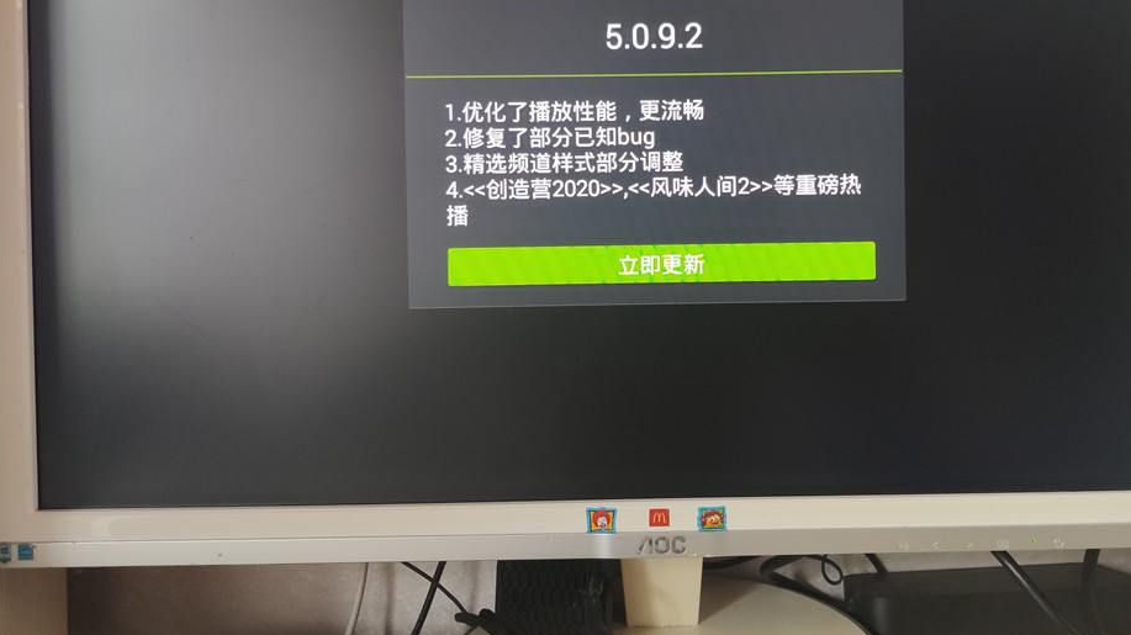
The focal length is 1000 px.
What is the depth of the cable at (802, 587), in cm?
58.7
